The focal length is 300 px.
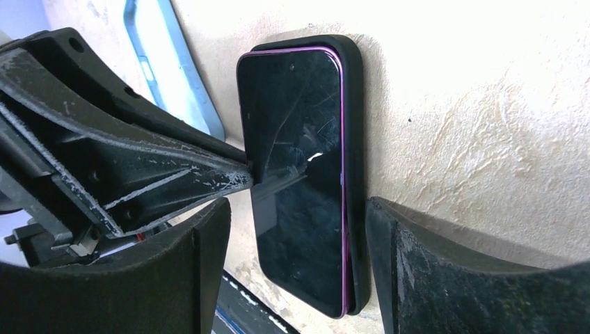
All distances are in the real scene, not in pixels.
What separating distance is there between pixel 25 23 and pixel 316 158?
0.679 metres

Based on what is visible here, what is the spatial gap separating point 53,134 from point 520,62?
0.184 metres

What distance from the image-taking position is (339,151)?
0.133 metres

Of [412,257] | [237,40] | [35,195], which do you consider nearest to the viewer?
[412,257]

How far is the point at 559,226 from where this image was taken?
0.099 meters

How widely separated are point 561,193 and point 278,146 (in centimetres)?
11.7

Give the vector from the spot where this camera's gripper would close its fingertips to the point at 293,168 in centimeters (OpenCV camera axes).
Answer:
(-0.2, -1.7, 0.7)

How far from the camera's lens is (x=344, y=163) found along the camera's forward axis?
0.134 m

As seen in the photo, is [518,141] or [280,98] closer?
[518,141]

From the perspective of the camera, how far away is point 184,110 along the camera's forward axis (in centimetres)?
25.6

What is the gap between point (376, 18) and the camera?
0.121 meters

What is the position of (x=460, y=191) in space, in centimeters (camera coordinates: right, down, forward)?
(6.3, 0.7, 11.8)

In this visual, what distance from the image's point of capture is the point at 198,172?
0.165 m

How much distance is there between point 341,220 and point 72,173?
130 millimetres

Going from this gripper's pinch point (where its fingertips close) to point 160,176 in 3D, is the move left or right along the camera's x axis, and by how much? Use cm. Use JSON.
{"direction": "left", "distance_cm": 7.3}

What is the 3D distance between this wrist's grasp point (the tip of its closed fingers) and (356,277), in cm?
4.9

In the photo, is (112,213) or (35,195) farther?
(112,213)

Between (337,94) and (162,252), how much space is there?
87 millimetres

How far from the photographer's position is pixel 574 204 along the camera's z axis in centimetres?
9.4

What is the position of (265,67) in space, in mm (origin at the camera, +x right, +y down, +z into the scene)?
(-17, -51, 149)

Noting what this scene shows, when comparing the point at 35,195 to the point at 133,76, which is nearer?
the point at 35,195

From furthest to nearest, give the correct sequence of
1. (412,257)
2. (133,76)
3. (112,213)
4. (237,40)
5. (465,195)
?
(133,76) → (237,40) → (112,213) → (465,195) → (412,257)

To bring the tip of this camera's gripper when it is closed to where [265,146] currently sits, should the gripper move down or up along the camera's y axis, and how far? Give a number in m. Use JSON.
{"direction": "up", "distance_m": 0.029}

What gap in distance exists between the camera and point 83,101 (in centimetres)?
13.5

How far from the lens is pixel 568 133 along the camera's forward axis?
90 millimetres

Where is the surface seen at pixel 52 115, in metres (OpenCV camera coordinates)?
(-0.103, -0.023, 0.123)

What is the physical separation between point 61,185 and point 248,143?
0.307 feet
